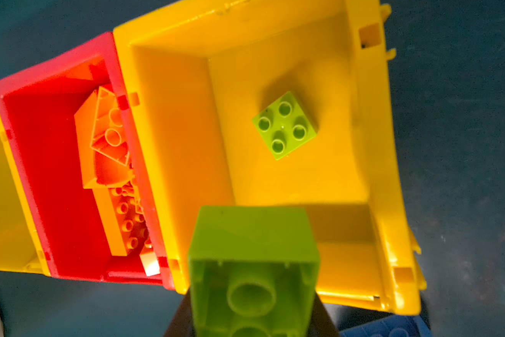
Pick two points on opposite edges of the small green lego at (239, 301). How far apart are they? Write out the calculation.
Actual span ≈ 3.0 cm
Endpoints: (191, 301), (313, 301)
Span in the image = 313 − 191 = 122 px
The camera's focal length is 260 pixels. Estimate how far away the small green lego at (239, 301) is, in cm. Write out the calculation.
Distance from the camera = focal length × actual span / span in the image = 260 × 3.0 / 122 = 6.4 cm
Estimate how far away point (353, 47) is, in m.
0.095
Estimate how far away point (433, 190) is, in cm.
16.2
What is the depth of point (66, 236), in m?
0.202
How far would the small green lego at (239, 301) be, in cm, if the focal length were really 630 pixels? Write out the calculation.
Distance from the camera = focal length × actual span / span in the image = 630 × 3.0 / 122 = 15.5 cm
